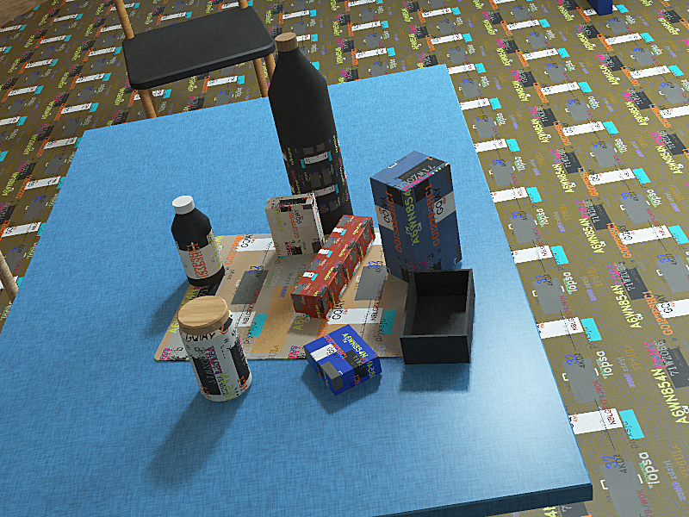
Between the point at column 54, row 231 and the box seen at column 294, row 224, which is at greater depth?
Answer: The point at column 54, row 231.
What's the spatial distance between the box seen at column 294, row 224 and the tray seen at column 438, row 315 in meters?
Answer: 0.28 m.
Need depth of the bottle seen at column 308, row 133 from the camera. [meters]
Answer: 1.33 m.
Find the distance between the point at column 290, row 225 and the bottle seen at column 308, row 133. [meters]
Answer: 0.14 m.
